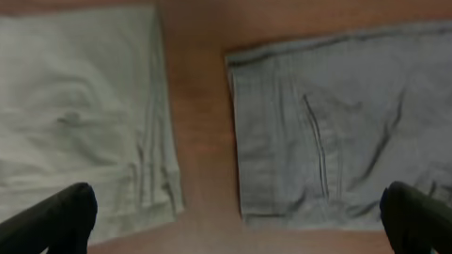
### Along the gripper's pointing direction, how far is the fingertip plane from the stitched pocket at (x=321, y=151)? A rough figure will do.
approx. 232 mm

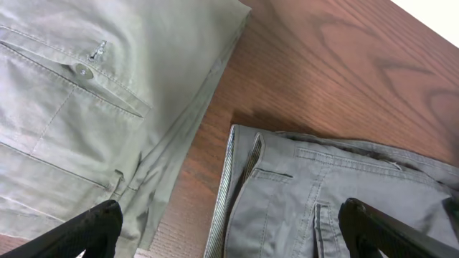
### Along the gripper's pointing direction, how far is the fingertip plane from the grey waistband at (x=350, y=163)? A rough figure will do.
approx. 166 mm

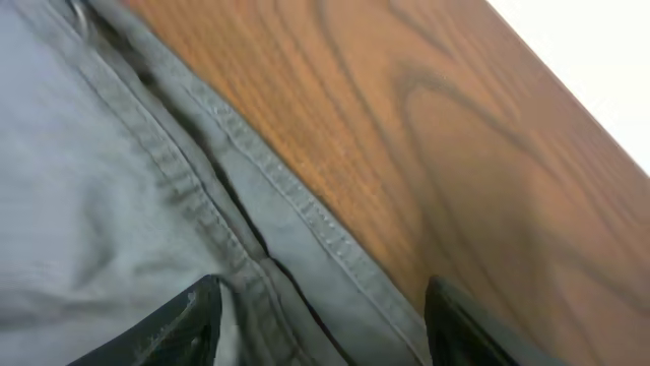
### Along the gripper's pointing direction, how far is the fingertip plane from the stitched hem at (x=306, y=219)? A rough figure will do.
approx. 51 mm

